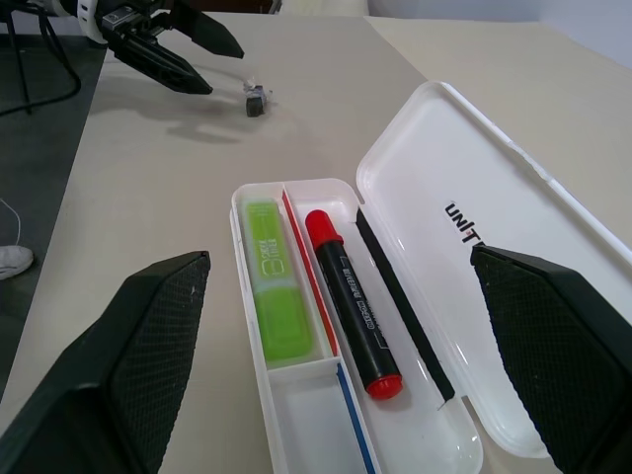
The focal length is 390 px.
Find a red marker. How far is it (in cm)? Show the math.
Location: (351, 300)
Endpoints: (337, 310), (365, 299)
Size in pixels = √((365 - 337)² + (310 - 299)²) = 30 px
Actual size ≈ 1.7 cm
Depth = focal length · actual size / size in pixels = 390 · 1.7 / 30 = 22.1 cm
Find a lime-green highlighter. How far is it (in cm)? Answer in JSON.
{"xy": [276, 276], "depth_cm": 22.2}
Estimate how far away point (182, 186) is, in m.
0.295
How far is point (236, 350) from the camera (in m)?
0.206
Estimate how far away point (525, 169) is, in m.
0.192
